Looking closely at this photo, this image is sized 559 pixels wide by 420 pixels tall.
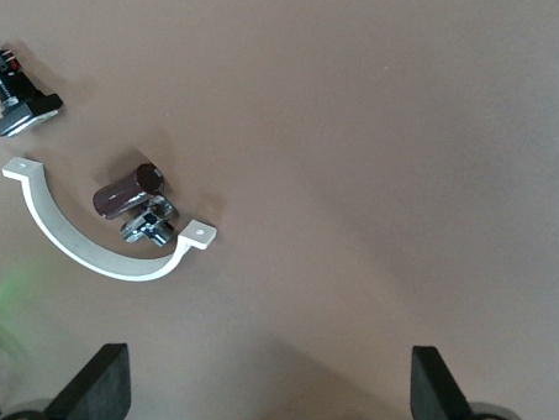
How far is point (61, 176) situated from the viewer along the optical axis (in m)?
0.448

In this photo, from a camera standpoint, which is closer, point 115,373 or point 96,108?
point 115,373

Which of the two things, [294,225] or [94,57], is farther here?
[294,225]

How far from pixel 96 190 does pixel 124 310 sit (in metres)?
0.160

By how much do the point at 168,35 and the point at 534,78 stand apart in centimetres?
24.8

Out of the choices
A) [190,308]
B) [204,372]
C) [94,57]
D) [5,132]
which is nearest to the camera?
[94,57]

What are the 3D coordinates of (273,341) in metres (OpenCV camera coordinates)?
(-0.006, 0.137, 0.505)

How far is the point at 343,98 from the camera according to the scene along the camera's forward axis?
1.085 feet

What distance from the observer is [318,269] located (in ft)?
1.410

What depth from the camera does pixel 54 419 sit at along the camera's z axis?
117 mm

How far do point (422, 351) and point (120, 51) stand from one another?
311 millimetres

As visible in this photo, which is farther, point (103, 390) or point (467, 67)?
point (467, 67)

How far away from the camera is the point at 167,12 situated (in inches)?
12.94

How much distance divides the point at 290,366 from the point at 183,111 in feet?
0.982

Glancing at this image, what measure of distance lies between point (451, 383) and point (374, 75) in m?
0.235

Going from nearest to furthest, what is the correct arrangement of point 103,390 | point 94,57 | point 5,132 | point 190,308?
point 103,390
point 94,57
point 5,132
point 190,308

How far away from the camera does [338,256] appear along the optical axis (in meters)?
0.414

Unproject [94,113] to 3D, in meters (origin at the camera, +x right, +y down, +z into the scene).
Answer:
(-0.152, -0.080, 0.395)

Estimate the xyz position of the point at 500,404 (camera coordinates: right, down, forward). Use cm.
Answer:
(22.0, 19.3, 47.1)

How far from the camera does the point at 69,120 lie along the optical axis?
0.407m

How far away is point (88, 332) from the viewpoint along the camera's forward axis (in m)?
0.587

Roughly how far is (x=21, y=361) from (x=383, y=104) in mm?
614

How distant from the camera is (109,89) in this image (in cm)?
37.9
